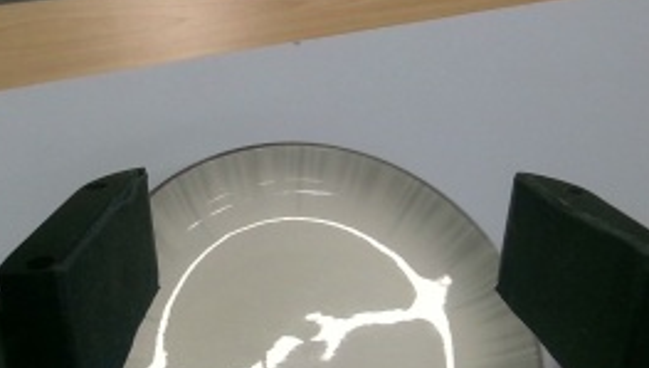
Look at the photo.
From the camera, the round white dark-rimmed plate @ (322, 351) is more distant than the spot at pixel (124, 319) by 13.7 centimeters.
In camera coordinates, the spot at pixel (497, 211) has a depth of 29.8 centimeters.
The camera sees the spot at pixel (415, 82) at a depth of 34.7 centimeters.
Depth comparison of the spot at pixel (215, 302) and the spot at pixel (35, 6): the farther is the spot at pixel (35, 6).
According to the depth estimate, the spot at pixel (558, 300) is 9.4 centimeters from the camera.
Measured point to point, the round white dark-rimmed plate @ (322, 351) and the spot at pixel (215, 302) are 5.1 centimeters apart.
